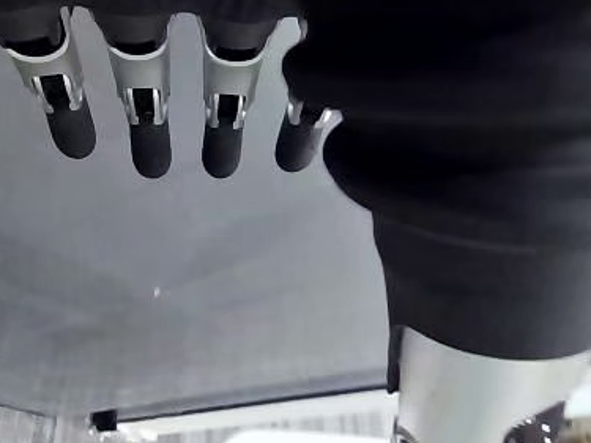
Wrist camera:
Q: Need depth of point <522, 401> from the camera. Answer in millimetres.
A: Around 107 mm
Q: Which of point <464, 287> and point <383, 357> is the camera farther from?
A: Point <383, 357>
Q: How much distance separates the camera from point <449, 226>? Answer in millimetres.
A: Around 77 mm
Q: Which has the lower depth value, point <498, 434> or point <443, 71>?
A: Point <443, 71>
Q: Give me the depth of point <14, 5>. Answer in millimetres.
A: Around 75 mm
